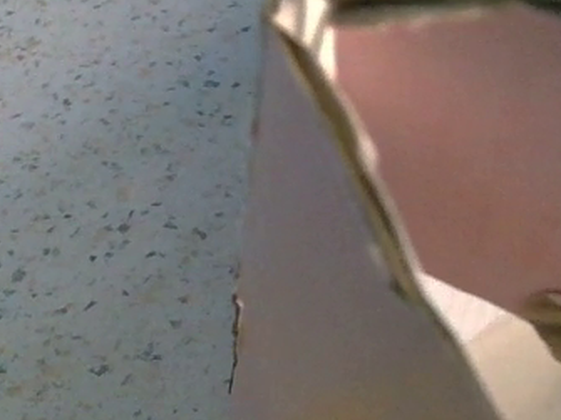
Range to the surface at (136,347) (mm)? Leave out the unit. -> 165
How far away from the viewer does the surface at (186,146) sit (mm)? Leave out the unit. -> 201
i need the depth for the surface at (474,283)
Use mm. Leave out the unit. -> 66
